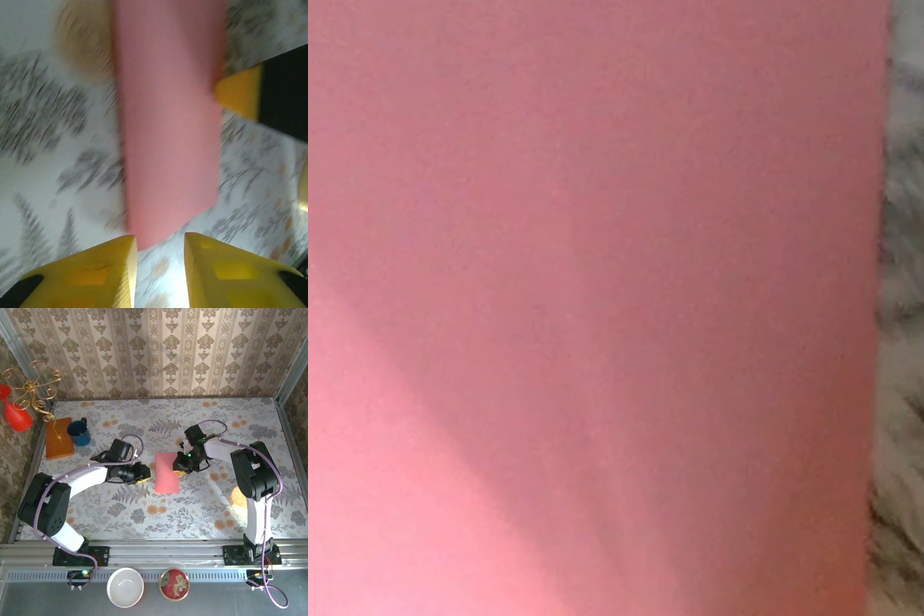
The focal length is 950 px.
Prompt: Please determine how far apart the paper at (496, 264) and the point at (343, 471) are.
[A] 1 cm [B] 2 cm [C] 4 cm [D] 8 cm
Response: [C]

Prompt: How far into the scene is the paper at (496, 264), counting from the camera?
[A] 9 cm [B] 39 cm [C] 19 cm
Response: [A]

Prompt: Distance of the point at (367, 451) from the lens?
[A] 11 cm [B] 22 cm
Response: [A]

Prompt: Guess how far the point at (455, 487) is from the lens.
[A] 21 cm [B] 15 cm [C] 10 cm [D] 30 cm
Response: [C]

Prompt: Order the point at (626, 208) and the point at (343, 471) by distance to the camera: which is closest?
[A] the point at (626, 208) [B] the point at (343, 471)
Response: [A]

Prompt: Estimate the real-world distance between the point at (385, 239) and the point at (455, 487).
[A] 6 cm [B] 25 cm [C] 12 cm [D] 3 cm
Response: [D]

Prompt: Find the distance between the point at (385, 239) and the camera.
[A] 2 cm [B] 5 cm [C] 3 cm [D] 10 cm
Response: [D]

